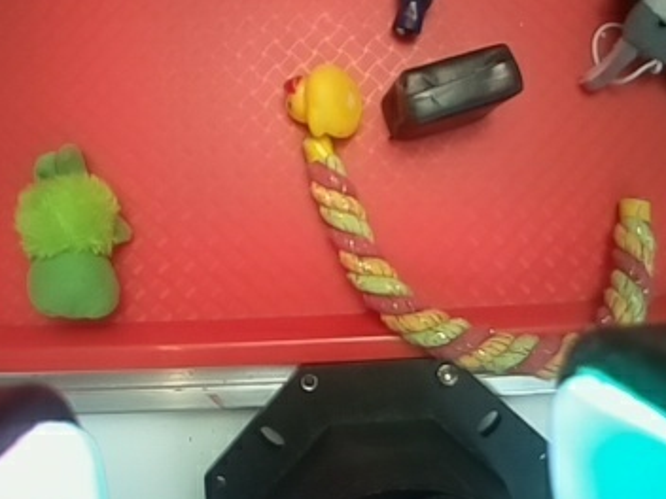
Prompt: Find the depth of the yellow duck at (326, 103). I need it in inches. A rough figure will do. Just the number.
Response: 11

Prompt: Could you tell me how far apart the black block at (453, 91) and the green plush turtle at (70, 235) really are (inches)? A rough figure will do. Just the number.
Response: 7

Prompt: Along the viewing direction, how far away is the green plush turtle at (70, 235) (inches)? A rough figure will do. Just the number.
Response: 10

Prompt: Give the 3D distance separating the yellow duck at (326, 103) and the surface at (0, 229). I need it in inches. A rough figure will do. Just the number.
Response: 6

Prompt: I need to know which is nearer the camera, the surface at (598, 38) or the black block at (453, 91).
Response: black block at (453, 91)

Prompt: What's the distance from my viewpoint to the surface at (184, 176) (inches)? A rough figure will do. Just the number.
Response: 11

